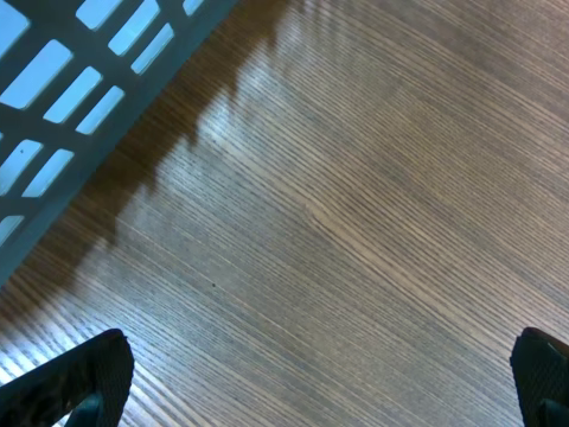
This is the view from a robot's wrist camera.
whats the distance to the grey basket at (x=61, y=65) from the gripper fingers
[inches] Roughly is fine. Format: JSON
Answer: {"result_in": 5}
